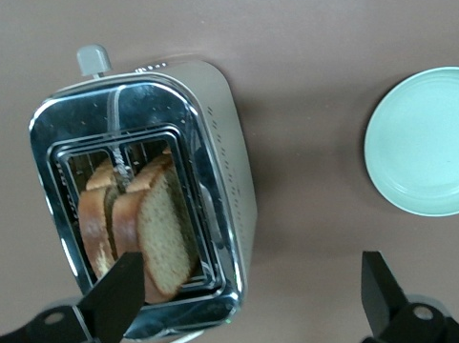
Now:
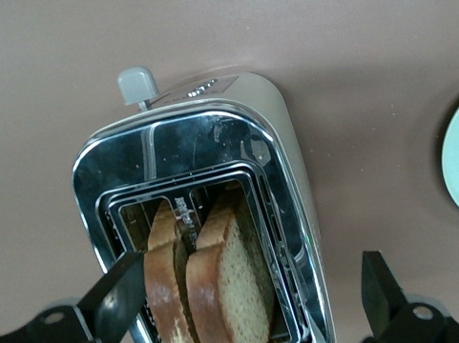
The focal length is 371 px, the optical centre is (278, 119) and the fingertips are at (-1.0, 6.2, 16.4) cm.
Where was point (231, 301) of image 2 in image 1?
[150, 235]
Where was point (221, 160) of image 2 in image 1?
[152, 122]
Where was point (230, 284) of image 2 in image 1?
[151, 222]
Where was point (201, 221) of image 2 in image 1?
[135, 173]
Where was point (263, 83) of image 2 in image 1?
[211, 70]
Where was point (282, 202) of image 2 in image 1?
[201, 160]
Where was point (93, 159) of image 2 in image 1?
[47, 115]
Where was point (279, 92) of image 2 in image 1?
[224, 79]
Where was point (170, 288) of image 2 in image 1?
[98, 218]
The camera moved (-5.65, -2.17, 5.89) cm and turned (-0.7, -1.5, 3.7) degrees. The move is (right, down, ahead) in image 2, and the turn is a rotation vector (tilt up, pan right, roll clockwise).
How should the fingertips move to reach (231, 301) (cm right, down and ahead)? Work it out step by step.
Match in image 1: (150, 235)
Lens distortion: small
With the camera's turn undone = (150, 235) rotated by (0.7, 1.5, -3.7) degrees = (169, 237)
Shift in y = 237 - 301 = -64 px
Pixels from centre = 237 - 119 = 118 px
Depth = (focal length * move down - pixels from centre * move ahead) / shift = (371 * (-2.17) - 118 * 5.89) / (-64) = (-805.07 - 695.02) / (-64) = -1500.09 / (-64) = 23.4 cm
Right of the camera = (x - centre x) * depth / focal length = (231 - 278) * 23.4 / 371 = -3.0 cm
Down from the camera = (y - centre y) * depth / focal length = (301 - 119) * 23.4 / 371 = 11.5 cm
From the fingertips = (right, down, depth) - fingertips = (-3.0, 11.5, 23.4) - (-1.0, 6.2, 16.4) = (-2.0, 5.3, 7.0) cm
Between the fingers? no
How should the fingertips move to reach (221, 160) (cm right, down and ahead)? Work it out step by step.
Match in image 1: (152, 122)
Lens distortion: small
With the camera's turn undone = (152, 122) rotated by (0.7, 1.5, -3.7) degrees = (163, 125)
Shift in x = 163 - 221 = -58 px
Pixels from centre = 163 - 278 = -115 px
Depth = (focal length * move right - pixels from centre * move ahead) / shift = (371 * (-5.65) - (-115) * 5.89) / (-58) = (-2096.15 - (-677.35)) / (-58) = -1418.8 / (-58) = 24.5 cm
Right of the camera = (x - centre x) * depth / focal length = (221 - 278) * 24.5 / 371 = -3.8 cm
Down from the camera = (y - centre y) * depth / focal length = (160 - 119) * 24.5 / 371 = 2.7 cm
From the fingertips = (right, down, depth) - fingertips = (-3.8, 2.7, 24.5) - (-1.0, 6.2, 16.4) = (-2.8, -3.5, 8.1) cm
Between the fingers? no
